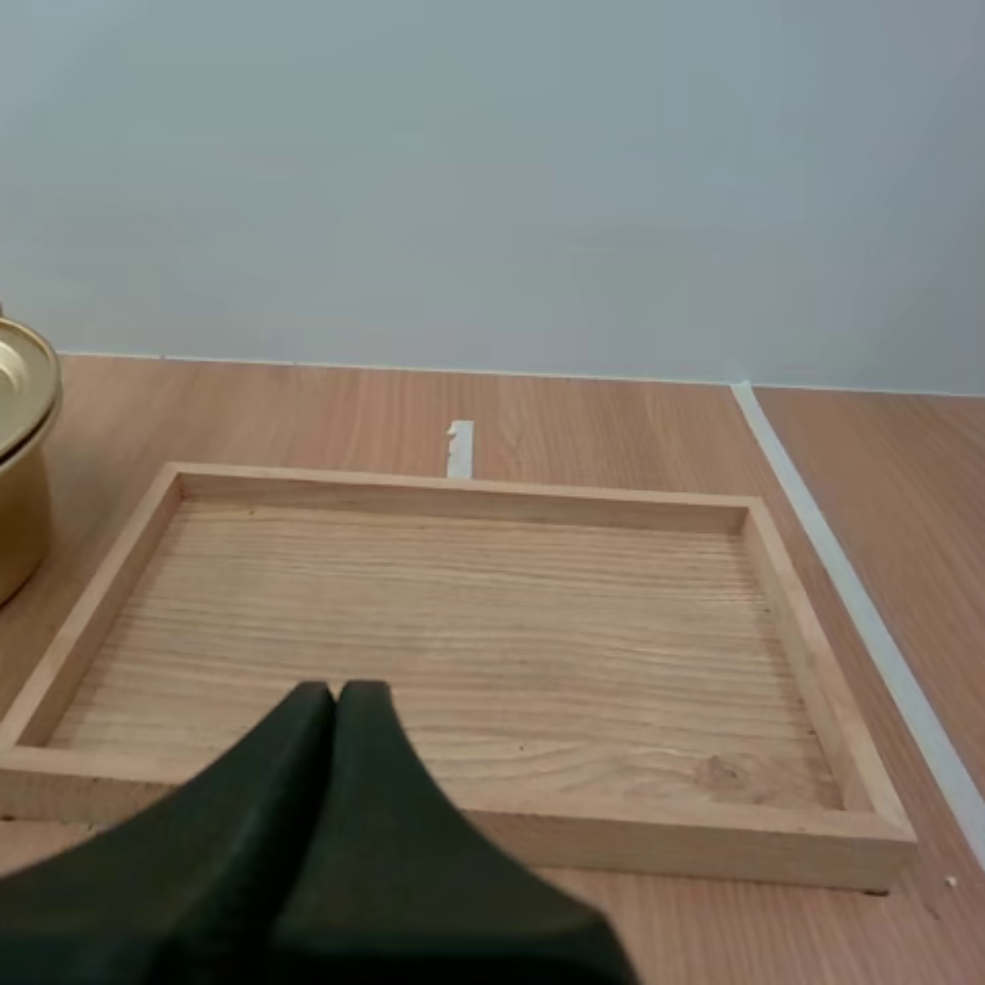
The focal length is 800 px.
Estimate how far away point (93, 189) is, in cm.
43.0
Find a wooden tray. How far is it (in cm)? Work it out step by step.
Location: (610, 665)
Edge pixels: (57, 638), (851, 696)
Size in the image = √((851 − 57)² + (696 − 638)²) = 796 px
Real size ≈ 26.0 cm
Distance from the camera = focal length × real size ÷ size in the image = 800 × 26.0 ÷ 796 = 26.1 cm
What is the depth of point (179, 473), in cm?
34.9
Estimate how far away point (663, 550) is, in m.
0.332
